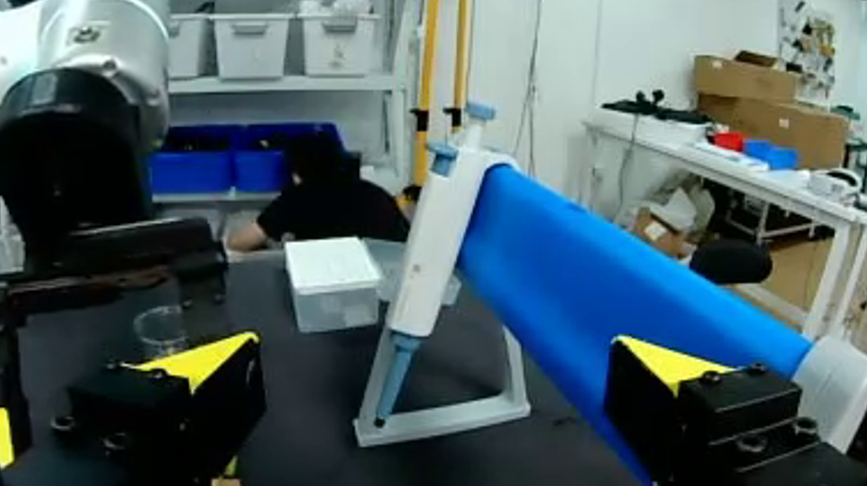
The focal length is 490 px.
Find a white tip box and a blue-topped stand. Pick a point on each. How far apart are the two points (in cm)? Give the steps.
White tip box: pixel (333, 282), depth ≈ 54.6 cm
Blue-topped stand: pixel (614, 302), depth ≈ 16.6 cm
Difference in the image plane ≈ 20.3 cm
Depth difference = 54.6 - 16.6 = 38.0 cm
Straight-line distance = √(difference in the image plane² + depth difference²) = √(20.3² + 38.0²) = 43.1 cm
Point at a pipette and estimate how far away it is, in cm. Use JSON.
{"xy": [418, 286], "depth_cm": 28.2}
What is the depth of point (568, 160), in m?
2.835
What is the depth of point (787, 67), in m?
3.369
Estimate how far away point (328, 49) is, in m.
1.693
